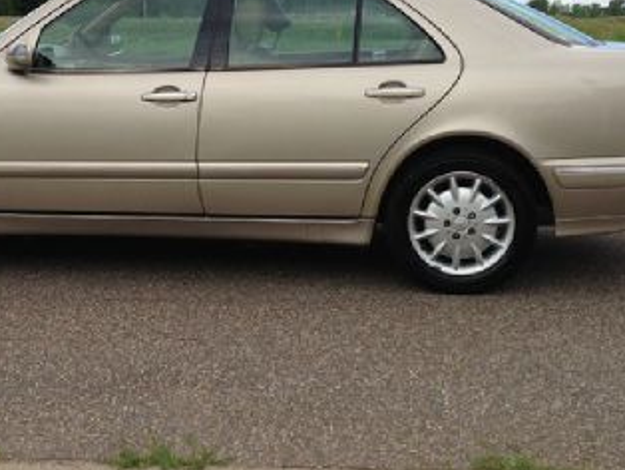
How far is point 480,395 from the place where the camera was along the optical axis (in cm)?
411

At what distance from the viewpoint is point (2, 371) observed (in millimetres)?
4203

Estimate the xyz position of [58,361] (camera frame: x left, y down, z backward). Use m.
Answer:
(0.97, 0.48, -4.35)

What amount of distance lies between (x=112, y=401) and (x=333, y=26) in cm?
230

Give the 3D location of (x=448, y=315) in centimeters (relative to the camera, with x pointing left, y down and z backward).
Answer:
(-59, 35, -513)

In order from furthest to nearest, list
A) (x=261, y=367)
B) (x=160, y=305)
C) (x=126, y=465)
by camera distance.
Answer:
(x=160, y=305)
(x=261, y=367)
(x=126, y=465)

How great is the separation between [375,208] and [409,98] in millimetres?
527

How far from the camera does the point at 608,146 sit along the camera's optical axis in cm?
533

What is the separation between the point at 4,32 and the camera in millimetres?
5513

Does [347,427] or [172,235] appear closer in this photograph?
[347,427]

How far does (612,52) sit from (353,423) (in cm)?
250

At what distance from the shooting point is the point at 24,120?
529 cm

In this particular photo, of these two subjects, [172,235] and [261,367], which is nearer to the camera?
[261,367]

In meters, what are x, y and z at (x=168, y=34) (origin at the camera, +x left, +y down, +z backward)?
(0.69, -0.96, -5.44)

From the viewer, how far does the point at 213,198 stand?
5361mm

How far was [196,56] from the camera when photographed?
212 inches

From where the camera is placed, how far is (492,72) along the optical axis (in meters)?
5.32

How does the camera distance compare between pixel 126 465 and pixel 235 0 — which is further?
pixel 235 0

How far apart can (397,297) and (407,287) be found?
198 mm

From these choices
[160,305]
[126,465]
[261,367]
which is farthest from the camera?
[160,305]

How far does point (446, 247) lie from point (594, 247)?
1525mm

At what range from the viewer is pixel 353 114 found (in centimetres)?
527

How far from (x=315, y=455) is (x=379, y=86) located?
226 cm
